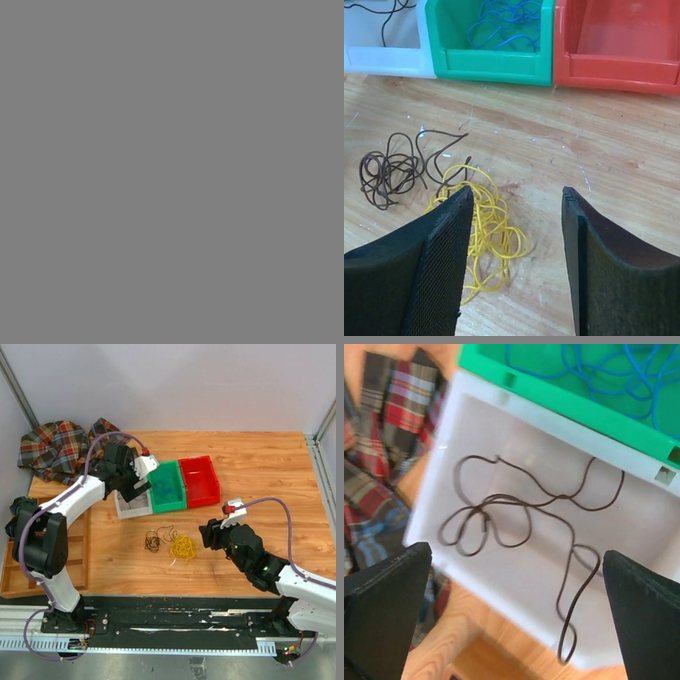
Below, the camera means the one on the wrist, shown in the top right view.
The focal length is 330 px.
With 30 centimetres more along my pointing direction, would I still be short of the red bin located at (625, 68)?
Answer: No.
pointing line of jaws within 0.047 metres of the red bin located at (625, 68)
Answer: No.
